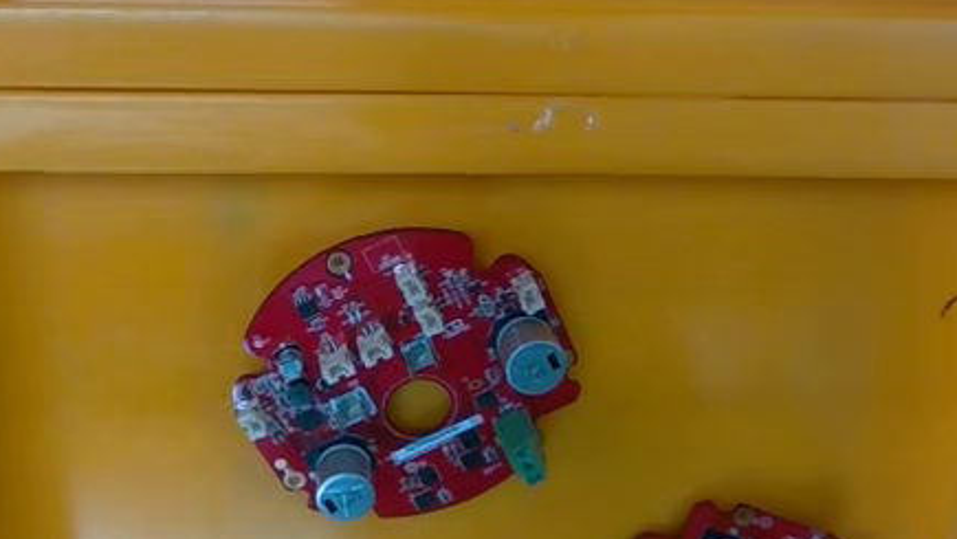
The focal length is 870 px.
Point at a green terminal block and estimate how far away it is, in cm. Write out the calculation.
Pixel: (518, 434)
Edges: (506, 414), (541, 480)
Size in pixels = √((541 - 506)² + (480 - 414)²) = 75 px
Physical size ≈ 2.1 cm
Distance = focal length × physical size / size in pixels = 870 × 2.1 / 75 = 24.4 cm
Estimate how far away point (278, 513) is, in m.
0.26
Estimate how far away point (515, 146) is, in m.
0.17
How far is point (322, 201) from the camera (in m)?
0.23
